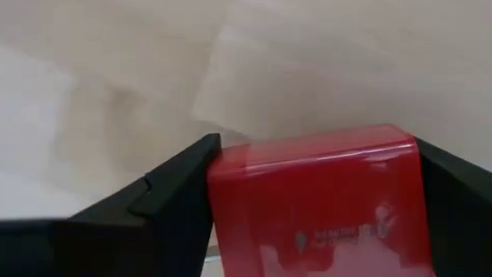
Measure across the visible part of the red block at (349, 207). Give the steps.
Physical span ≈ 5.2 cm
Edge pixels: (216, 224), (423, 199)
Span in pixels = sqrt((423 - 216)^2 + (224 - 199)^2) = 209 px
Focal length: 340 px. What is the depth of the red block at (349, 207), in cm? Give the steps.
Distance from the camera = focal length * physical span / span in pixels = 340 * 5.2 / 209 = 8.5 cm
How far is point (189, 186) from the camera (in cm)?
7.5
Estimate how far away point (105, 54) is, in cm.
13.0
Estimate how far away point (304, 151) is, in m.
0.087
